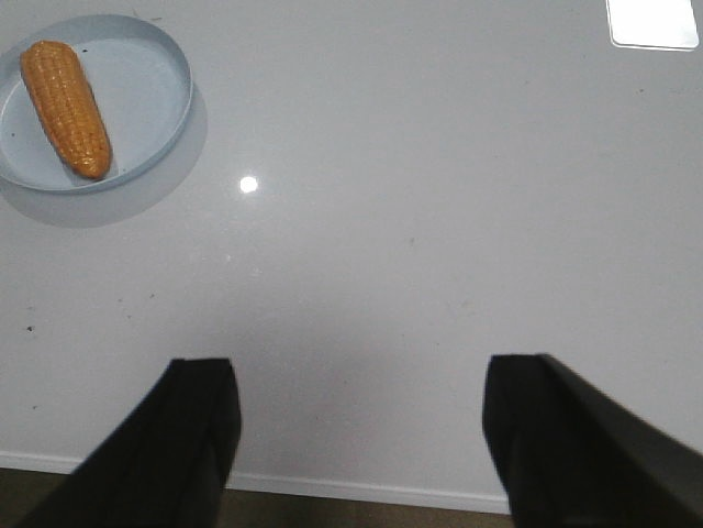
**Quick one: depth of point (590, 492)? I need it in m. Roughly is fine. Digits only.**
0.08

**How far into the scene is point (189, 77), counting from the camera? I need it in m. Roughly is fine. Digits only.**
0.47

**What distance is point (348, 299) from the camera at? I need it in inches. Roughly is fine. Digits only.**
16

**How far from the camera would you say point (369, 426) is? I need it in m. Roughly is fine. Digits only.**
0.37

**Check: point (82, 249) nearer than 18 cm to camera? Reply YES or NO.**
NO

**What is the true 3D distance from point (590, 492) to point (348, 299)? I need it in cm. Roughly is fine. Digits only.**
33

